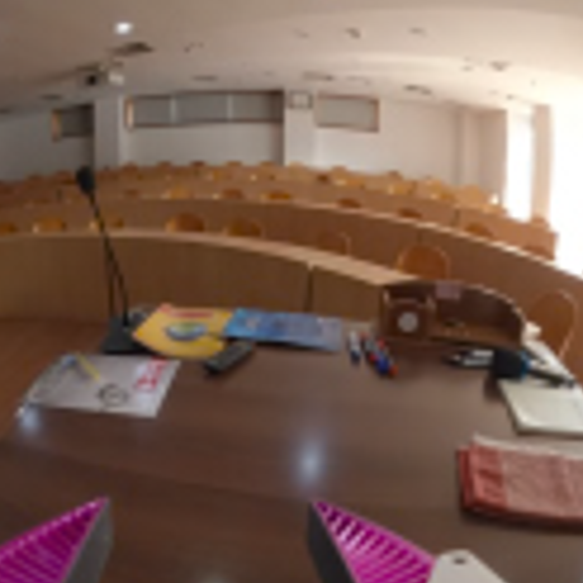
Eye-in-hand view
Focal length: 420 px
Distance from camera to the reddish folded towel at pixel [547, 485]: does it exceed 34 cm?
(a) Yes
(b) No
(a) Yes
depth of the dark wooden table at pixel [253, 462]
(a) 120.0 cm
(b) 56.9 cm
(b) 56.9 cm
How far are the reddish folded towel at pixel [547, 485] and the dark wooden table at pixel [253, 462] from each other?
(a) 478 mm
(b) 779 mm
(a) 478 mm
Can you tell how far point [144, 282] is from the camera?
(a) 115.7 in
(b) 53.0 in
(a) 115.7 in
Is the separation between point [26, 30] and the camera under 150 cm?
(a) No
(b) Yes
(a) No
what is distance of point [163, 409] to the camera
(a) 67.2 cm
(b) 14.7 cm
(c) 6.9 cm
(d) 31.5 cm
(a) 67.2 cm
